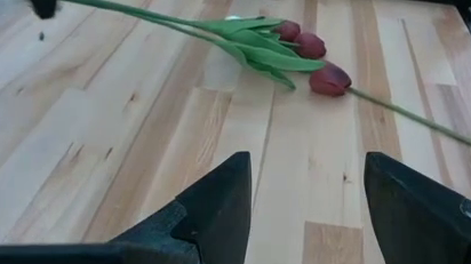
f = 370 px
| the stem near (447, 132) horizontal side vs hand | Right. |
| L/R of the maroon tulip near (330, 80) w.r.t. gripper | Right. |
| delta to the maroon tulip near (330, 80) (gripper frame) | Right by 0.052 m, down by 0.059 m and forward by 0.304 m. |
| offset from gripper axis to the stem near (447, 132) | Right by 0.172 m and down by 0.103 m. |
